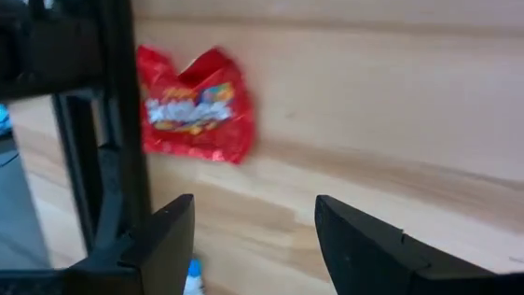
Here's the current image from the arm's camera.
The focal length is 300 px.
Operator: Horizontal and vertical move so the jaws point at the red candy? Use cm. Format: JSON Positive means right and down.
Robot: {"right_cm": -2.8, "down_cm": -2.3}
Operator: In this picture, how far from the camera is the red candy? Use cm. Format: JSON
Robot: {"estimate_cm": 16.7}
